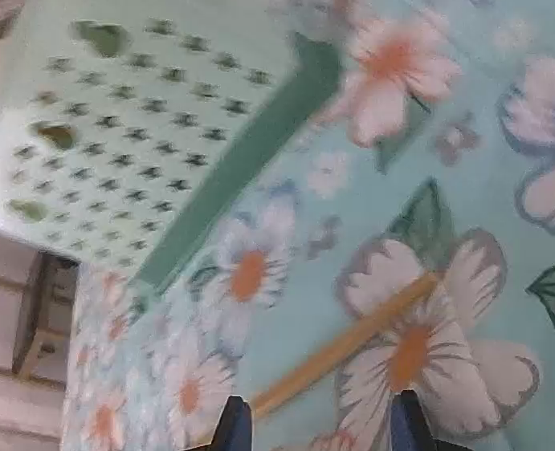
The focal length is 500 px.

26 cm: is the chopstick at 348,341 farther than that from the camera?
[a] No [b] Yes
a

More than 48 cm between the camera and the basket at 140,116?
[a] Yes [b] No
b

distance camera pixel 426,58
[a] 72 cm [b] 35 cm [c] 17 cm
c

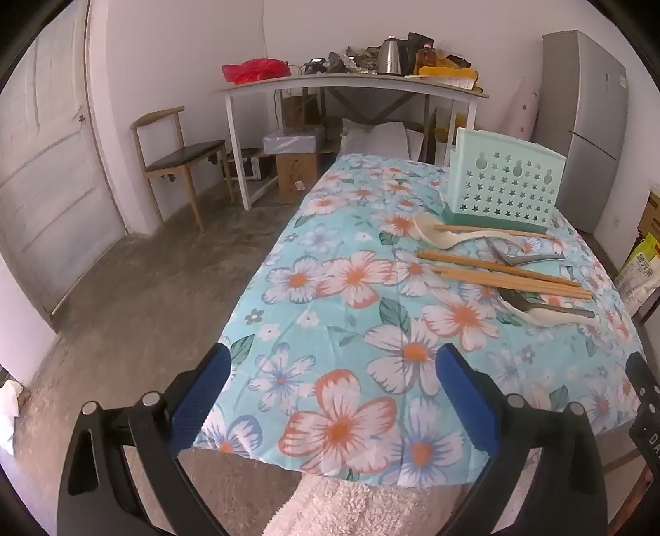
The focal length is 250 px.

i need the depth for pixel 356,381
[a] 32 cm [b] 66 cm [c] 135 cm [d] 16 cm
d

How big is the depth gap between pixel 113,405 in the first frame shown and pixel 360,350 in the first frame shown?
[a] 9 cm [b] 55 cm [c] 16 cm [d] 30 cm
c

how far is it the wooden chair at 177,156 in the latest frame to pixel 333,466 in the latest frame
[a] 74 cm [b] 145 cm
b

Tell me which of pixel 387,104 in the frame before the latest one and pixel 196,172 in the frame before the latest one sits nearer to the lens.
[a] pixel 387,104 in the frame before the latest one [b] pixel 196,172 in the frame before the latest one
a

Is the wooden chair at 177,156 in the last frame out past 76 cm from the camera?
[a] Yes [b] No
a

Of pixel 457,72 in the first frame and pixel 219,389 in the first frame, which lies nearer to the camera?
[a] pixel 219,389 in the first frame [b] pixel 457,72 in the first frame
b

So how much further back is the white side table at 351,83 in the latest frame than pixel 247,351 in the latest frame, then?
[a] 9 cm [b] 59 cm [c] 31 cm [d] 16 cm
b

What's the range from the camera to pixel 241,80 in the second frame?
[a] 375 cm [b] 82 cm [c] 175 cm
b

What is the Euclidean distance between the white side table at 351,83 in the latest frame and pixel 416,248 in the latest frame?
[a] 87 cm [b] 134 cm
a

